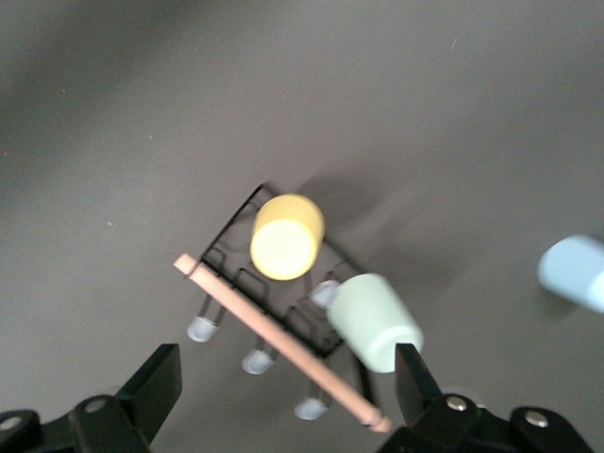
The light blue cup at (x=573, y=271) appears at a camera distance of 17 inches.
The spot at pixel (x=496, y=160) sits 18 inches from the camera.
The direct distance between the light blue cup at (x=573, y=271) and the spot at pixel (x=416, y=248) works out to 7 inches.
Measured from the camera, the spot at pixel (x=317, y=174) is 18 inches away.
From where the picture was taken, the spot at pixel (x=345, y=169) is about 18 inches away.
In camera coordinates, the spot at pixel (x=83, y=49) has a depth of 17 inches.
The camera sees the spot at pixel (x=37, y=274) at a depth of 19 inches.
